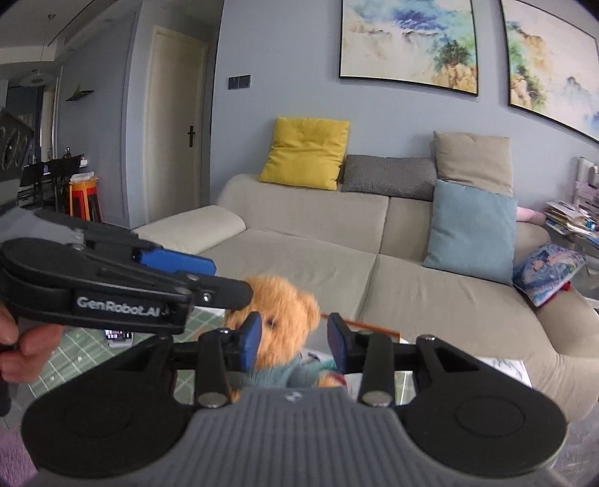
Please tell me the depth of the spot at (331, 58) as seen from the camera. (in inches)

51.7 in

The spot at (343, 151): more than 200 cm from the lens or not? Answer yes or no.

no

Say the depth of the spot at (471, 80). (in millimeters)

1036 mm

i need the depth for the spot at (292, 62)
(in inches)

55.2 in

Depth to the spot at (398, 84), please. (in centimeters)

122.9 cm

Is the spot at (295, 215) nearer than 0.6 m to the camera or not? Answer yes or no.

no

